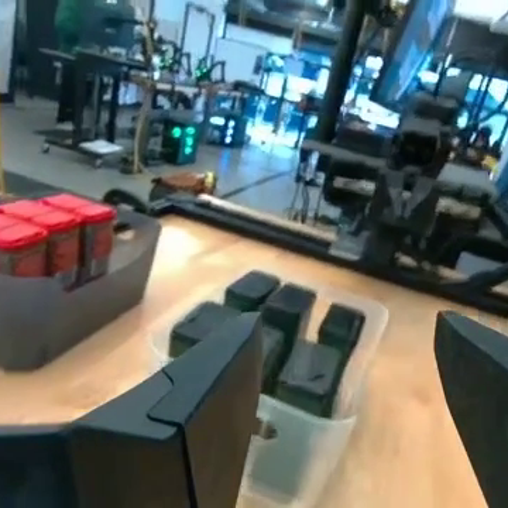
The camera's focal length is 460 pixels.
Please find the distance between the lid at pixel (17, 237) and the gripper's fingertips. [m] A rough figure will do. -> ~0.35 metres
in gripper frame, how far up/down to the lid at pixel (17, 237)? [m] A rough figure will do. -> 0.05 metres down
